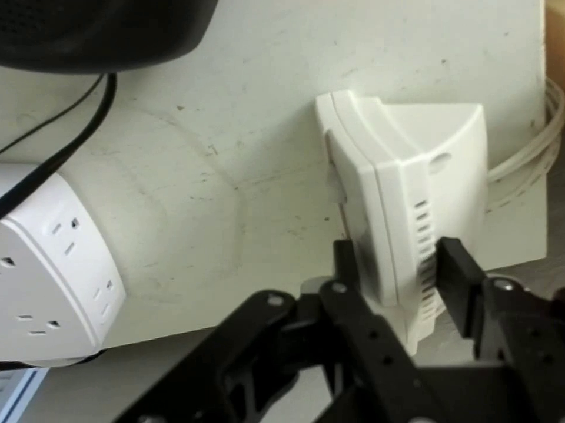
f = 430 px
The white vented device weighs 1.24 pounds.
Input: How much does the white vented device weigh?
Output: The white vented device weighs 1.24 pounds.
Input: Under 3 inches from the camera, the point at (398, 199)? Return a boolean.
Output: false
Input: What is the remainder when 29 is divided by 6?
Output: The remainder is 5
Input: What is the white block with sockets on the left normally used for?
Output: Plugging in electrical devices
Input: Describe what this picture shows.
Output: A black gripper is around a white plastic device with vent slots on a scuffed white surface, with a white power outlet block and a black object with a cord nearby.
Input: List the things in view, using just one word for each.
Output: Gripper, device, outlets, cords, surface
